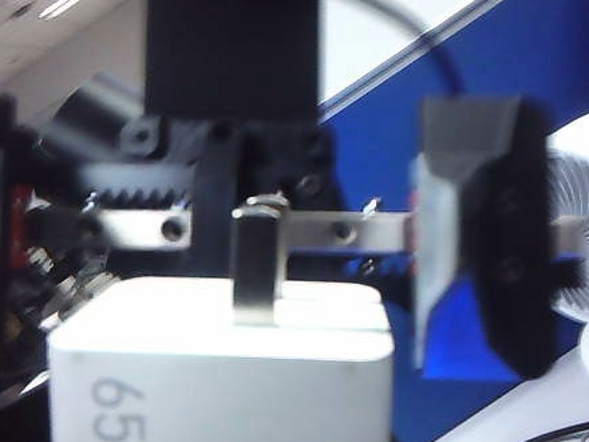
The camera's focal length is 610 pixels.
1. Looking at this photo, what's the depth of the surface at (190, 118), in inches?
About 6 in from the camera.
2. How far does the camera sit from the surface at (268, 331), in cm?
The depth is 9 cm.
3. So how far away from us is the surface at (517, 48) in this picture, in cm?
That's 67 cm.
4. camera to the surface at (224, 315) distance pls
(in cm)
Its depth is about 9 cm.
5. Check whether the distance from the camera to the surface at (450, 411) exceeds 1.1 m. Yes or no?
No.
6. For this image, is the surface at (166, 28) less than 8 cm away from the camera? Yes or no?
No.
